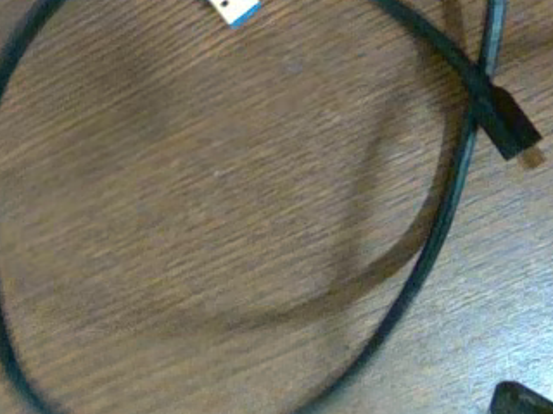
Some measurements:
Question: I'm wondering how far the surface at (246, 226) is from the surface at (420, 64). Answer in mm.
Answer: 80 mm

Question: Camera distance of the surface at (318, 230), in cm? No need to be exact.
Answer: 20 cm

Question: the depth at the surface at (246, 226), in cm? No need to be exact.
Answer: 19 cm

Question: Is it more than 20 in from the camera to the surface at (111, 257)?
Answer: no

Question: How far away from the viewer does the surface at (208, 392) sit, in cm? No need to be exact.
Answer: 20 cm

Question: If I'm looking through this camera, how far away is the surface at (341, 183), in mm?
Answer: 193 mm

